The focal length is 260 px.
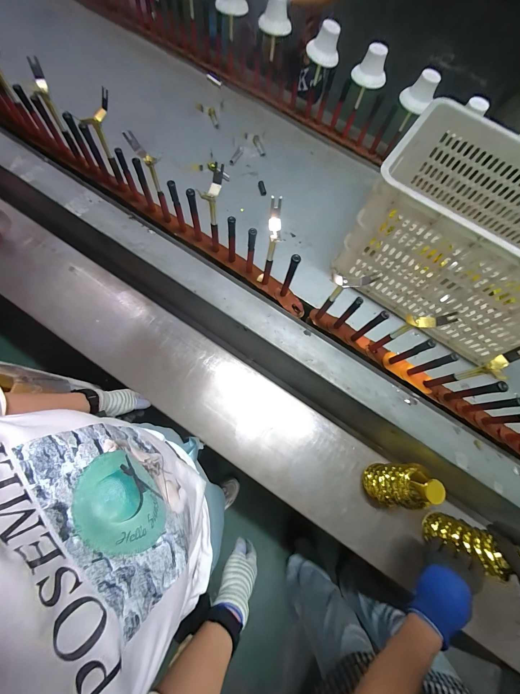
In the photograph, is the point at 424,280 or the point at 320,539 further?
the point at 320,539

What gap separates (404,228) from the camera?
1.784 feet

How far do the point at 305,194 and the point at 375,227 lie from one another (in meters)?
0.408

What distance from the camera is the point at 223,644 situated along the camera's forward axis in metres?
0.384

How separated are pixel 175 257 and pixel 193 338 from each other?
245 millimetres

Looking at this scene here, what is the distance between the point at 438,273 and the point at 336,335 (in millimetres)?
255

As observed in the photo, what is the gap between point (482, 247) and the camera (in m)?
0.492

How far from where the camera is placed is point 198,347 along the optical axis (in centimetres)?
81.8

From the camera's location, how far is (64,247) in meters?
0.886

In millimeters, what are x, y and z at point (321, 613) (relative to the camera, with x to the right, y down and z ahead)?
(197, 853, 845)

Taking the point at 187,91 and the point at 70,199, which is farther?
the point at 187,91

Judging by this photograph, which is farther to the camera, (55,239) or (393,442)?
(55,239)

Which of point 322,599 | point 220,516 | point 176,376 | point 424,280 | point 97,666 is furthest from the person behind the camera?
point 322,599

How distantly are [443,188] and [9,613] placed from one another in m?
1.052

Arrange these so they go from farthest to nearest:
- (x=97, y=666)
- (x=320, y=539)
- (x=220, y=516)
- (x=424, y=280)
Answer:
1. (x=320, y=539)
2. (x=220, y=516)
3. (x=424, y=280)
4. (x=97, y=666)

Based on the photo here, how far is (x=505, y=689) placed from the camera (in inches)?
26.22

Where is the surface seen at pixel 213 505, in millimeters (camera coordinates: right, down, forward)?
(-117, 400, 668)

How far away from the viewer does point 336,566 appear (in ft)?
3.907

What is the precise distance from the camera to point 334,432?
0.786m

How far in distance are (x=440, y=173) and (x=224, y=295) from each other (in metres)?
0.670

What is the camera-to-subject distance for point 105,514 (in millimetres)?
218

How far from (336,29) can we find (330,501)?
1.278 metres

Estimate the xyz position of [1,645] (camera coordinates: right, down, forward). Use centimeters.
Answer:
(-12.9, 15.0, 13.3)
